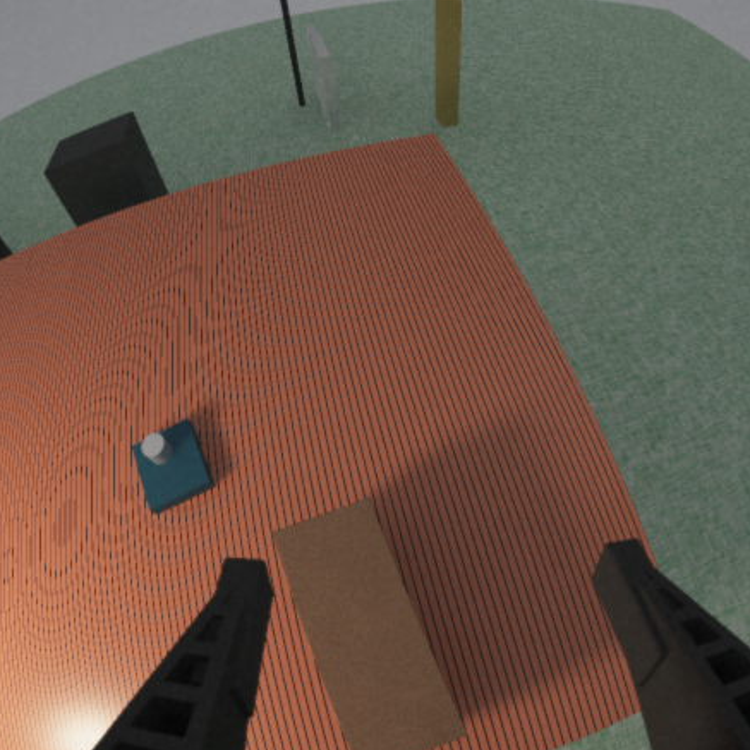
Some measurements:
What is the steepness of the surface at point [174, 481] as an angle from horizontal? 0 degrees
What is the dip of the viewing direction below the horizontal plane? 59 degrees
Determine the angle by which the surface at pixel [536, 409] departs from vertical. 90 degrees
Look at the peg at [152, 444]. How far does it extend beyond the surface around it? 2.4 centimeters
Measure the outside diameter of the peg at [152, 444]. 3.0 centimeters
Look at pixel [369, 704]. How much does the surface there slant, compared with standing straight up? 90 degrees
